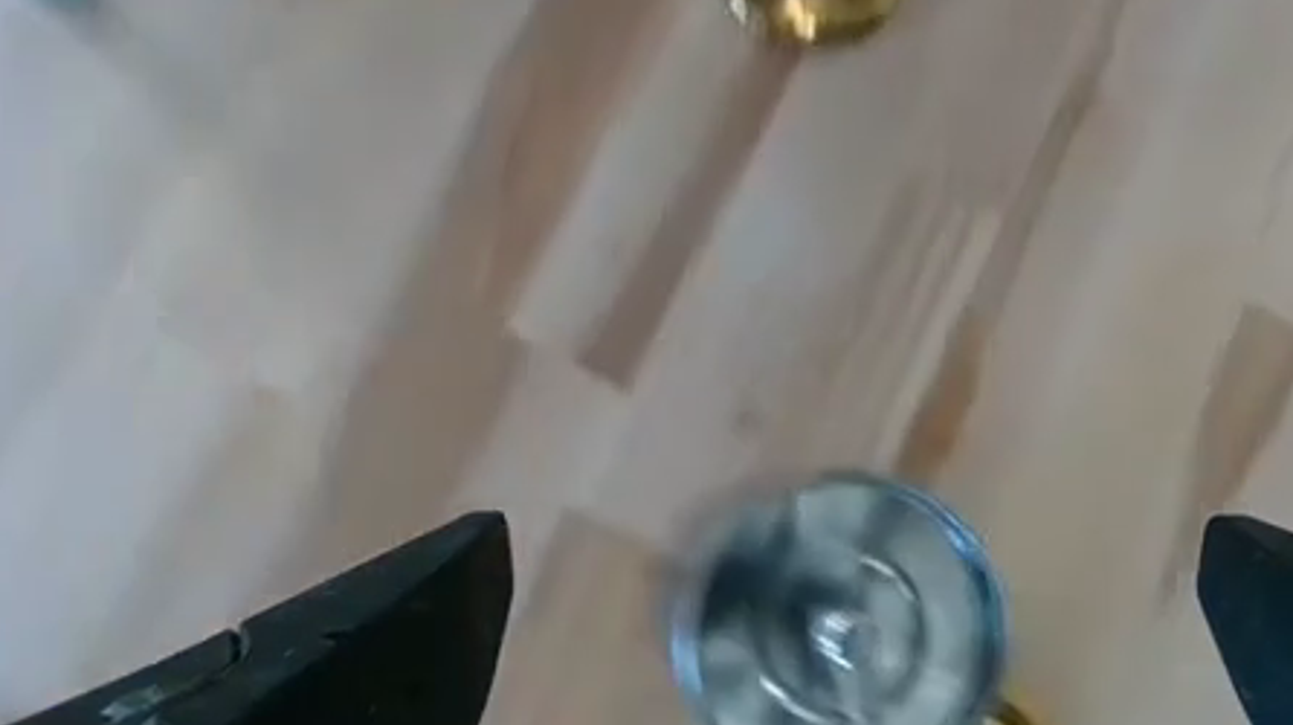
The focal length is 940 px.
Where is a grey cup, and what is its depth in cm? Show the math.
Position in the image: (839, 636)
Edge pixels: (690, 577), (996, 700)
Size in pixels = √((996 − 690)² + (700 − 577)²) = 330 px
Actual size ≈ 7.7 cm
Depth = focal length × actual size ÷ size in pixels = 940 × 7.7 ÷ 330 = 21.9 cm
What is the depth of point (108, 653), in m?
0.266
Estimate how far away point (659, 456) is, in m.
0.301
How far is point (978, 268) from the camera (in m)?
0.329
